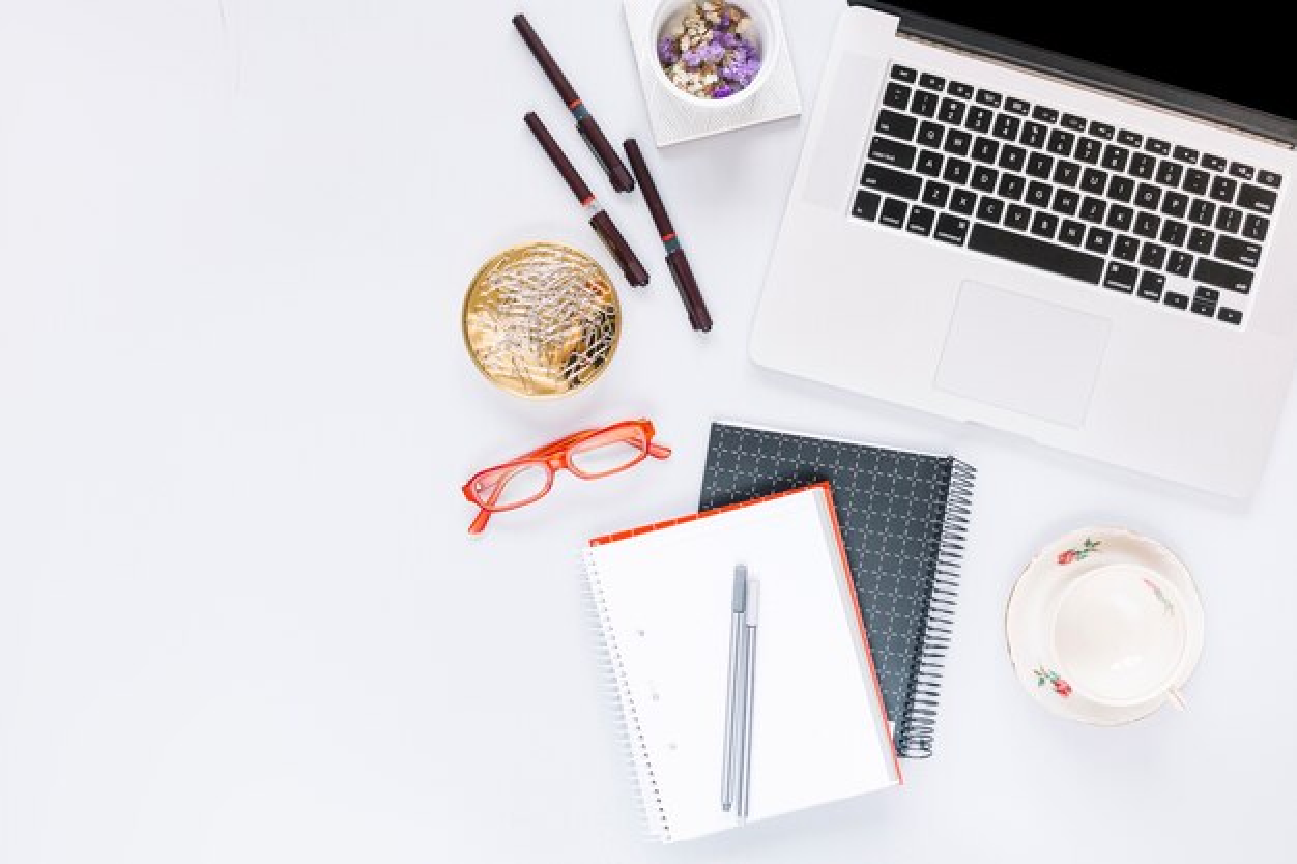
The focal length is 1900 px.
how long is the laptop keyboard @ x=1068, y=193
A rough figure will do. Don't use digits.
Twenty-seven centimetres.

What's the range from the camera to the spiral notebook @ x=693, y=661? A rough figure will do. Don't use digits.
One hundred twenty-nine centimetres.

Tell me how wide the white saucer @ x=1045, y=597 is. A rough figure will do. Don't use digits.
Thirteen centimetres.

Teleop here, how wide is the spiral notebook @ x=693, y=661 so I can set the jaws? A rough figure will do. Don't use digits.
Seventeen centimetres.

How long do you think the black patterned notebook @ x=877, y=543 is? A rough figure will do. Don't use digits.
Twenty-four centimetres.

Camera-to-red-framed eyeglasses @ x=556, y=458 range? A rough figure will do. Don't use digits.
One hundred twenty-nine centimetres.

Say the depth of the black patterned notebook @ x=877, y=543. A rough figure will do. Don't use digits.
One hundred thirty centimetres.

Held next to each other, which is bigger, the silver pen @ x=734, y=682 or the red-framed eyeglasses @ x=556, y=458?
The silver pen.

